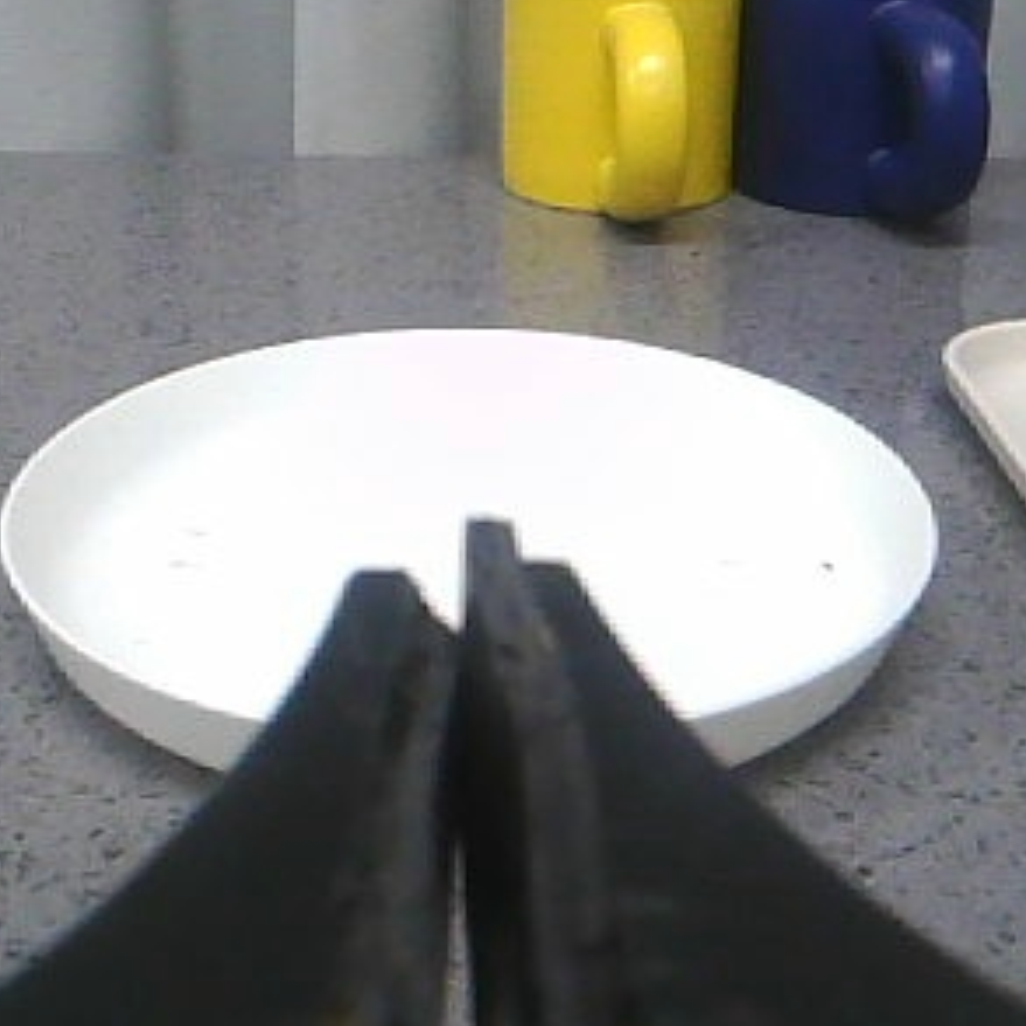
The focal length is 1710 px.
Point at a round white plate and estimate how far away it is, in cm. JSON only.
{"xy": [747, 537], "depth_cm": 36.7}
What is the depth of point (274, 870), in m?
0.079
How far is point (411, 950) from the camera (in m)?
0.078
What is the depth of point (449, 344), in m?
0.441
